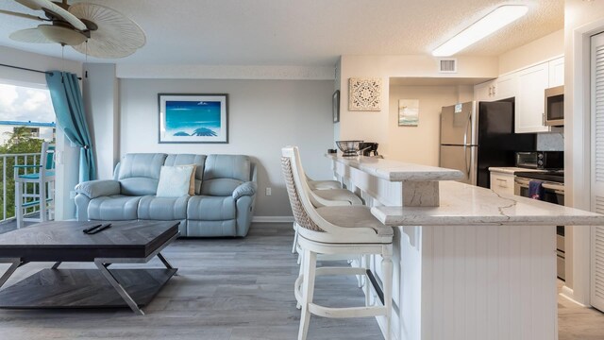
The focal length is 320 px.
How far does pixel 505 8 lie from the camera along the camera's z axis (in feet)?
8.87

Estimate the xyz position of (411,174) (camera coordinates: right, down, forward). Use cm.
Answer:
(43, 2, 127)

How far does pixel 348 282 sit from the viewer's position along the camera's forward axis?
8.61 feet

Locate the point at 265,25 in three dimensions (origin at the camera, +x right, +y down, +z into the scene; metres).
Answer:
(-0.36, -1.41, 3.18)

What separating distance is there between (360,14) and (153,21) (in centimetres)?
194

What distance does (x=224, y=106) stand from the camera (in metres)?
4.80

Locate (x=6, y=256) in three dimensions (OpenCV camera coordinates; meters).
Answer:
(-1.96, 0.57, 2.15)

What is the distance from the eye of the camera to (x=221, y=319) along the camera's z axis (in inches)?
81.6

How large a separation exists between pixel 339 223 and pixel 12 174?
5276 millimetres

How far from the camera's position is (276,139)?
16.0ft

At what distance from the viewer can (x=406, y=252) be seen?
157cm

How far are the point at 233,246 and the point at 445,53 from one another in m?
3.37

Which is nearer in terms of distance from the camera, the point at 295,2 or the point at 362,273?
the point at 362,273

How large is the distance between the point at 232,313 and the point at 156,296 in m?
0.64

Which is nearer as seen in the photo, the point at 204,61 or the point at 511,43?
the point at 511,43

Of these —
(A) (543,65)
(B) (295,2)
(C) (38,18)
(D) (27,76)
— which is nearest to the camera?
(C) (38,18)

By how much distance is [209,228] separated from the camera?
3.83m

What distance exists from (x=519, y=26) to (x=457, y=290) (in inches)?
118

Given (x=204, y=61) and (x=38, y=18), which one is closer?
(x=38, y=18)

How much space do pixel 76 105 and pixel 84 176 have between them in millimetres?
967

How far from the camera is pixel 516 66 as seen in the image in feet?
12.5

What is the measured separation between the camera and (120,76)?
4711 mm

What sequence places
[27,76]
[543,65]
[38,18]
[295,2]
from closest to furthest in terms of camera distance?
[38,18]
[295,2]
[543,65]
[27,76]
